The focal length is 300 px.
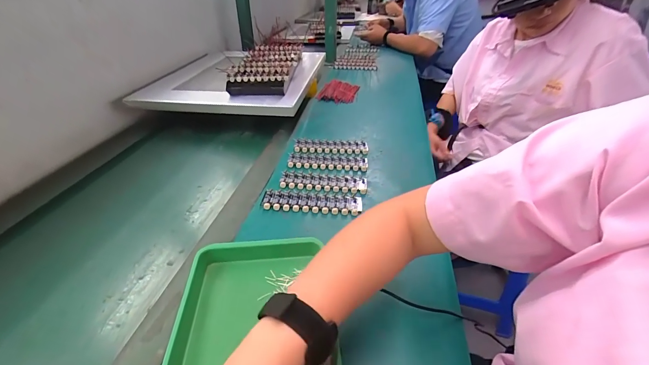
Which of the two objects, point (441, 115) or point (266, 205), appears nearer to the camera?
point (266, 205)

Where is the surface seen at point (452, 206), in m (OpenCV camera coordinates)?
(0.109, 0.020, 0.259)

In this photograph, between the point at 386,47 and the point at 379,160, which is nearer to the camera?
the point at 379,160

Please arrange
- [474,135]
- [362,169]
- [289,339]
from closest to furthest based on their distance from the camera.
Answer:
[289,339]
[362,169]
[474,135]

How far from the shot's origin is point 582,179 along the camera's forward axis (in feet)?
0.63

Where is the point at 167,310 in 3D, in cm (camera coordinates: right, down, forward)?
(-17.7, 14.4, 34.1)

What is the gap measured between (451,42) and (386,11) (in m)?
1.11

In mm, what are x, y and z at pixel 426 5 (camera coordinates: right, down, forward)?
(392, -680, 1164)

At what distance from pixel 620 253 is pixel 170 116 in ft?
2.58

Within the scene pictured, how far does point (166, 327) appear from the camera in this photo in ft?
1.08

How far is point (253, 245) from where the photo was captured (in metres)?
0.40

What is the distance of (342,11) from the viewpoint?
236.9cm

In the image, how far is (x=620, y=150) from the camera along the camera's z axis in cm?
17.4

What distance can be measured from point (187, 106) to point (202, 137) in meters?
0.08

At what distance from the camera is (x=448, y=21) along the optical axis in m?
1.22

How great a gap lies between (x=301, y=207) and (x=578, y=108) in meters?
0.66

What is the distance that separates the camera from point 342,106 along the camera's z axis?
832 mm

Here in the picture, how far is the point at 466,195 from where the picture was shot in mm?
248

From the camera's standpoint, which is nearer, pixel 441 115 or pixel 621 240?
pixel 621 240

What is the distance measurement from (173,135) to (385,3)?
7.030 ft

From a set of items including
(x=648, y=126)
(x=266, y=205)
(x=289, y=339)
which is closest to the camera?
(x=648, y=126)

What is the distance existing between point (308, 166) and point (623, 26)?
66.9 cm

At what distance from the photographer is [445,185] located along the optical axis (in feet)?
0.90
